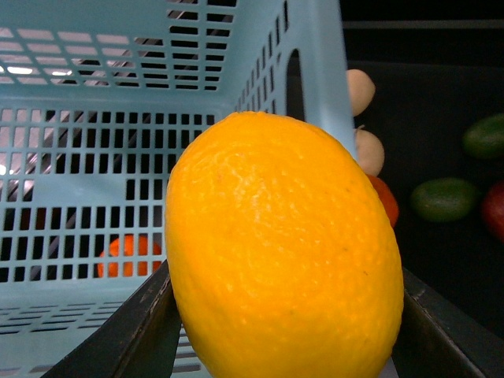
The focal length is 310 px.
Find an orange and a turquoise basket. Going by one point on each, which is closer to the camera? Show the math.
Orange: pixel (284, 259), depth ~ 6.2 cm
Turquoise basket: pixel (113, 84), depth ~ 32.3 cm
Compare the depths: 6.2 < 32.3
Closer to the camera: orange
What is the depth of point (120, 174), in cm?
33.0
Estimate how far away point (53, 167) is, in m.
0.32
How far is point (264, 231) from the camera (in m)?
0.06
